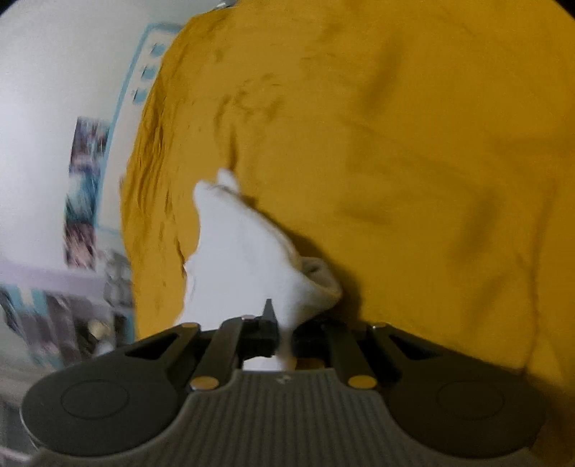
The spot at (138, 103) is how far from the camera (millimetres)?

Maybe 1443 millimetres.

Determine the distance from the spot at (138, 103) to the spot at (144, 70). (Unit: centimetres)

roughly 24.1 centimetres

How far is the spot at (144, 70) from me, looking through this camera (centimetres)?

I'd estimate 132.1 centimetres.

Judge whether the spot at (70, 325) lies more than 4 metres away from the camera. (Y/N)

N

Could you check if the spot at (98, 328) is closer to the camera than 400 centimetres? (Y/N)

Y

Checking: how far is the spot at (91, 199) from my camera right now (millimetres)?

Roughly 1687 millimetres.

